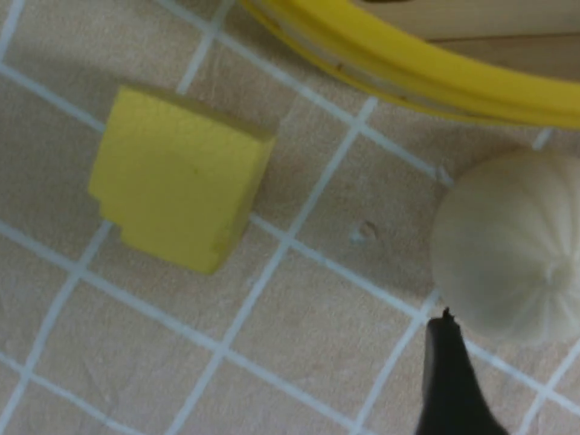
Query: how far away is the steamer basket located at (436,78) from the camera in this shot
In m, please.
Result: 0.093
